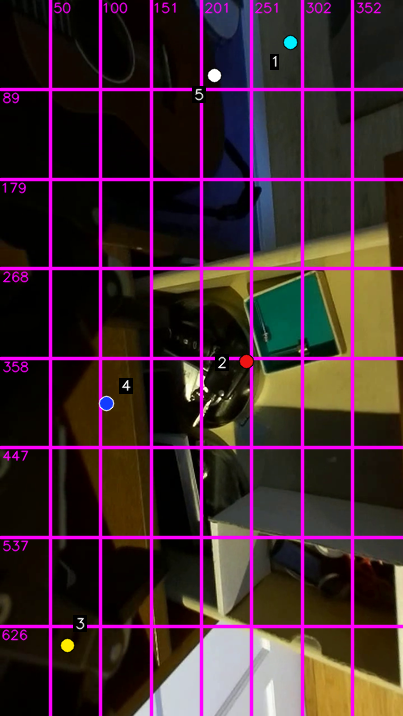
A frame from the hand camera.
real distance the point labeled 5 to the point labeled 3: 97.2 centimetres.
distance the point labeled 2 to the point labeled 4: 12.9 centimetres.
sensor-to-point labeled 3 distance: 8.8 centimetres.
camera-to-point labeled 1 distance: 127.9 centimetres.
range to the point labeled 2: 37.3 centimetres.
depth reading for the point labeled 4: 33.7 centimetres.
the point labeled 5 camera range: 82.8 centimetres.
